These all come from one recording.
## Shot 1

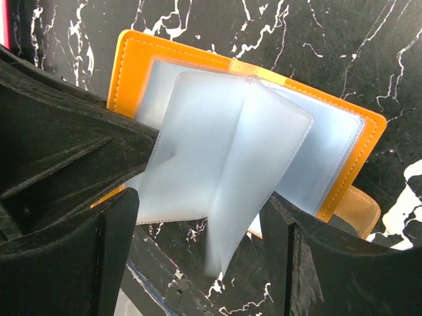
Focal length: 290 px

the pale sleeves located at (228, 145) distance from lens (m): 0.147
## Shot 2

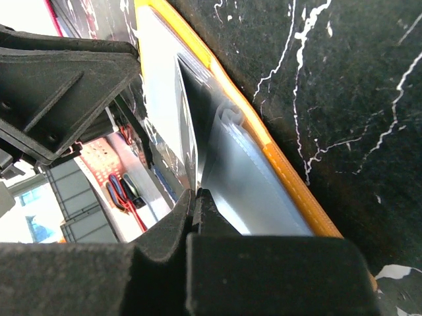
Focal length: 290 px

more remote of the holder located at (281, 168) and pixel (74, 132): pixel (74, 132)
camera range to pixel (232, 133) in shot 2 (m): 0.113
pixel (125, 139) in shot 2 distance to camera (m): 0.449
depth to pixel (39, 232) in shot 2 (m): 2.402
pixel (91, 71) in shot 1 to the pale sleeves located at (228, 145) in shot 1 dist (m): 0.217
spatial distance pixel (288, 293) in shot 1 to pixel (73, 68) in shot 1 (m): 0.320
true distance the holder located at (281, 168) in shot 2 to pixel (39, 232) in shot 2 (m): 2.807
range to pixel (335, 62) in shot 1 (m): 0.153
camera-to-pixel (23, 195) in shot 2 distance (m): 2.596
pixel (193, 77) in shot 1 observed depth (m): 0.130
